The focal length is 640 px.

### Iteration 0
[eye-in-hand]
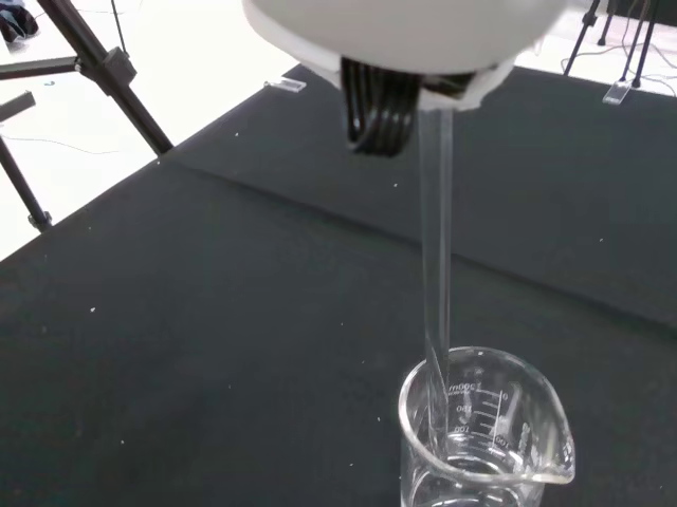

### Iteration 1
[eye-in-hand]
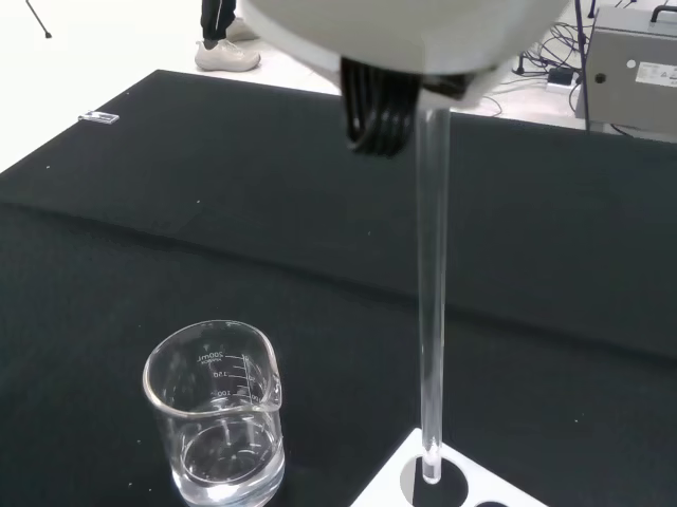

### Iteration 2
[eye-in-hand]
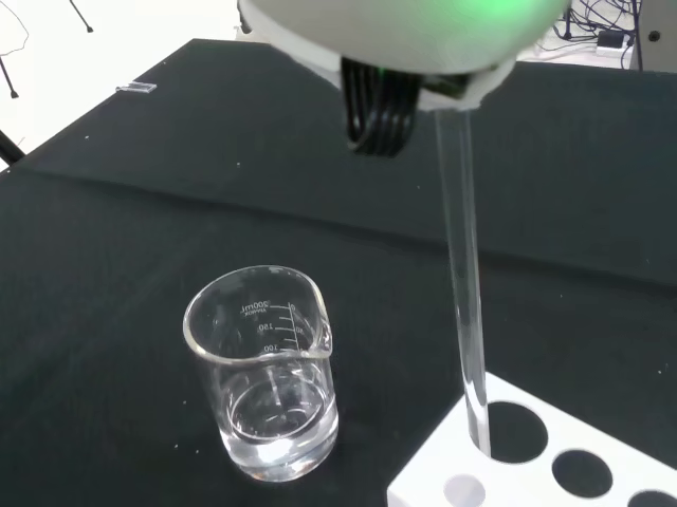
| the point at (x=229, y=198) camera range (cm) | 57 |
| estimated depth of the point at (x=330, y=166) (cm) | 60 |
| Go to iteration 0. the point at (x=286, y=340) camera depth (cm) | 44 |
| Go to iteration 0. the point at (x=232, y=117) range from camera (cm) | 69 |
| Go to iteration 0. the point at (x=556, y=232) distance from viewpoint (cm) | 51 |
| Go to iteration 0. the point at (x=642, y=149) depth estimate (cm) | 60 |
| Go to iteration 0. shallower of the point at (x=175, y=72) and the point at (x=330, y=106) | point at (x=330, y=106) |
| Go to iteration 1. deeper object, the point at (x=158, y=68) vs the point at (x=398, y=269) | point at (x=158, y=68) |
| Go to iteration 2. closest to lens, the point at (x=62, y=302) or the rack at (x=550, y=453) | rack at (x=550, y=453) |
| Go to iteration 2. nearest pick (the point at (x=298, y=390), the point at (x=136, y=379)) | point at (x=298, y=390) |
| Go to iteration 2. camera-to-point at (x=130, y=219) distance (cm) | 56 |
